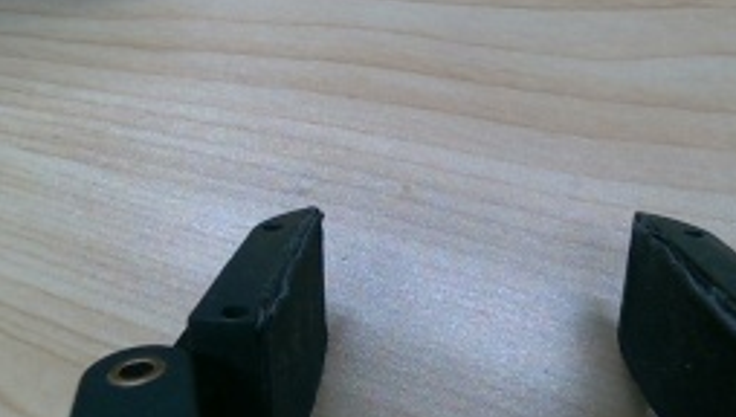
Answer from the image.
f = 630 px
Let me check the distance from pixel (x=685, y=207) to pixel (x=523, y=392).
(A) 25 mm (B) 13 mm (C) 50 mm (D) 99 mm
(C)
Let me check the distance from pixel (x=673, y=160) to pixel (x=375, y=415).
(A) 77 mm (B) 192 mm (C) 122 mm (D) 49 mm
(A)
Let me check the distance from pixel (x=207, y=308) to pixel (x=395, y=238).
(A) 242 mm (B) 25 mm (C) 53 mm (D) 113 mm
(C)
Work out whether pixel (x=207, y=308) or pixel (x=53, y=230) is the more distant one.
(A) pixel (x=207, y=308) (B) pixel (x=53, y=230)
(B)
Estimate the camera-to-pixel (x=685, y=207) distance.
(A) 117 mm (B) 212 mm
(A)
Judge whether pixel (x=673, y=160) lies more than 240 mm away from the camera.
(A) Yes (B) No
(B)
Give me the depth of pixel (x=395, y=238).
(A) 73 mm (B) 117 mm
(B)
